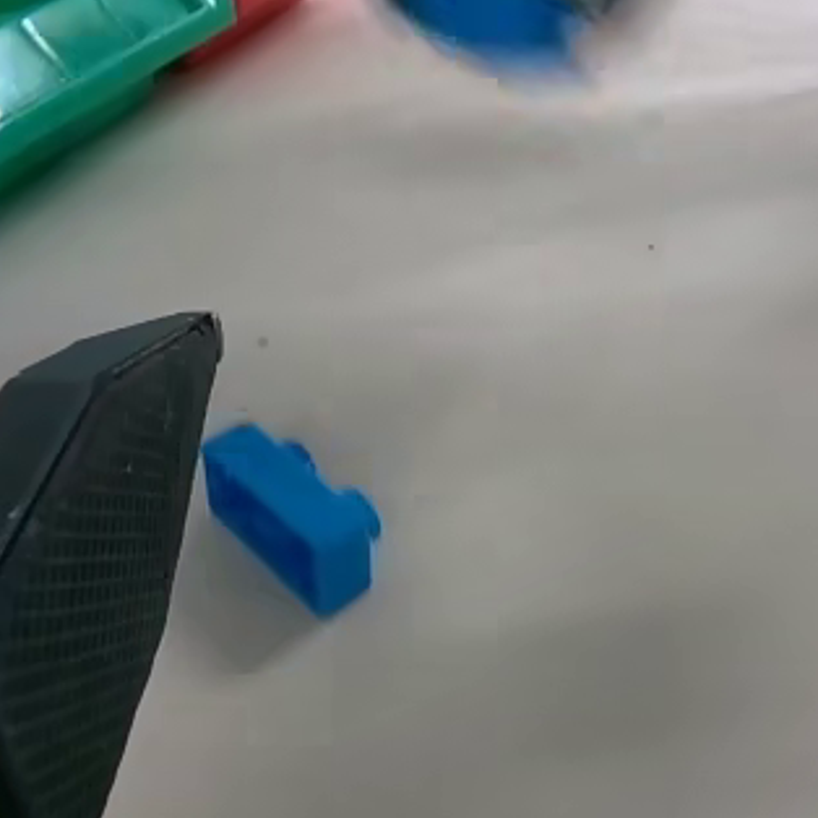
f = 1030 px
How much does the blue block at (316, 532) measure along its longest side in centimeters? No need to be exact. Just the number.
4

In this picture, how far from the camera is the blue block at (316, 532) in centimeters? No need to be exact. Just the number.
15

